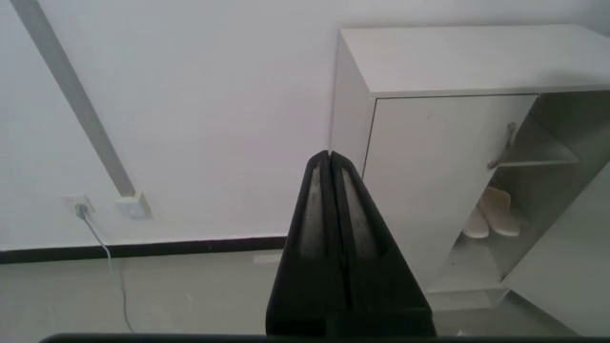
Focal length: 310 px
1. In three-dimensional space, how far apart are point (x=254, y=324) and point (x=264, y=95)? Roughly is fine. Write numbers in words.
Sixty-six centimetres.
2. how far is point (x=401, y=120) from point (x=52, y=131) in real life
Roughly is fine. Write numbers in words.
Seventy-seven centimetres.
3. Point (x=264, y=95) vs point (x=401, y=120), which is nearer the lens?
Point (x=401, y=120).
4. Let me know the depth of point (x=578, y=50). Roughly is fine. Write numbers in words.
Fifty-two centimetres.
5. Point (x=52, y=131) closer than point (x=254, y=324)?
Yep.
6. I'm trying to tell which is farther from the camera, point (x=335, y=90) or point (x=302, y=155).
Point (x=302, y=155).
